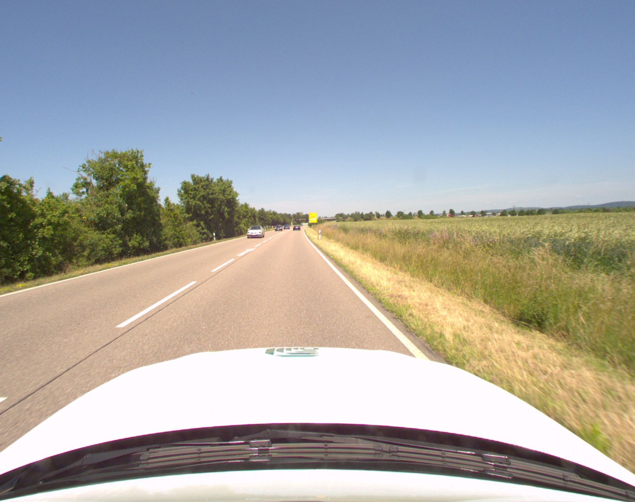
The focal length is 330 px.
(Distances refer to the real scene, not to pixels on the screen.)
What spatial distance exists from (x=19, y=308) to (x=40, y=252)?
6.00 metres

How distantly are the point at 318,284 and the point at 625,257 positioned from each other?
6256mm

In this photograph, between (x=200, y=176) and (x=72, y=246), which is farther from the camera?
(x=200, y=176)

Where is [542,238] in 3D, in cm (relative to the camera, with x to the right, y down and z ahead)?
(597, -37, 949)

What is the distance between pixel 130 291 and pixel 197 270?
136 inches

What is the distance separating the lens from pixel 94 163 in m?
17.5

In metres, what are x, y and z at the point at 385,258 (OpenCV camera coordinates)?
(2.81, 0.28, 14.47)

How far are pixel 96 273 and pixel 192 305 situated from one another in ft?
21.7

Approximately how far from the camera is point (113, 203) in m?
15.5

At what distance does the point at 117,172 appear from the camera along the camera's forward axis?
54.1 feet

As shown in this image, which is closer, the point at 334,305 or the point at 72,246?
the point at 334,305

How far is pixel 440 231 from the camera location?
51.5 ft

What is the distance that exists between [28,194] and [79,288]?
6442 mm

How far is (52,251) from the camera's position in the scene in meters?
11.7

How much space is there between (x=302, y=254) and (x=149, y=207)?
10.4 metres

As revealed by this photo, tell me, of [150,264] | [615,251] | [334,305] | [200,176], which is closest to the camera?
[334,305]

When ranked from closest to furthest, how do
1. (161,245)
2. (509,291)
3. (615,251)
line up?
(509,291)
(615,251)
(161,245)

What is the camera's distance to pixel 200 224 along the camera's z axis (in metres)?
31.4

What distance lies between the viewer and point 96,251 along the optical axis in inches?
563

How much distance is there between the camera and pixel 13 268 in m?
9.71

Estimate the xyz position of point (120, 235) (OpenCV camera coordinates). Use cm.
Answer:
(-1072, -82, 1693)

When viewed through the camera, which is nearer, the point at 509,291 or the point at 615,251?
the point at 509,291

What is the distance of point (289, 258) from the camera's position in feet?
49.0
